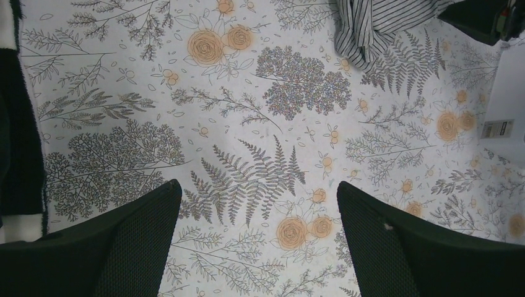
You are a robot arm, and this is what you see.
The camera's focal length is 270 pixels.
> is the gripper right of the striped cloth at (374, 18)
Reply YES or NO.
NO
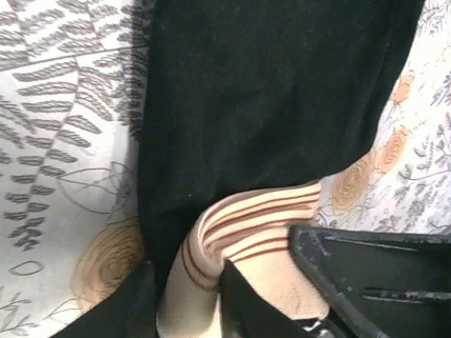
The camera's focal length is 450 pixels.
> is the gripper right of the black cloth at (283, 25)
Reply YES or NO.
NO
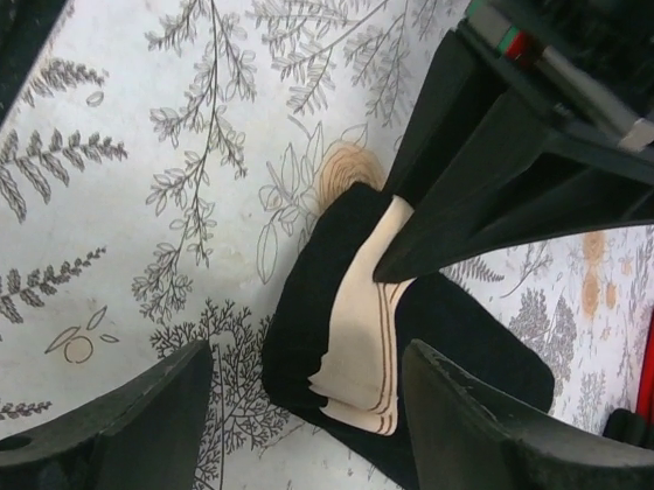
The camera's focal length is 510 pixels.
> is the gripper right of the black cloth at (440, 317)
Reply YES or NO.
NO
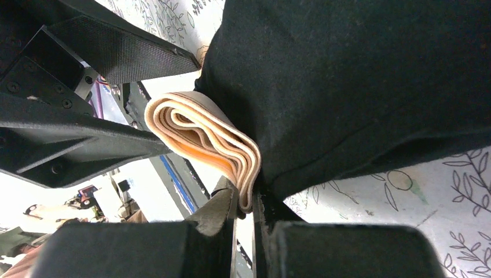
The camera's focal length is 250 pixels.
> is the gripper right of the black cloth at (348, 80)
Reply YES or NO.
NO
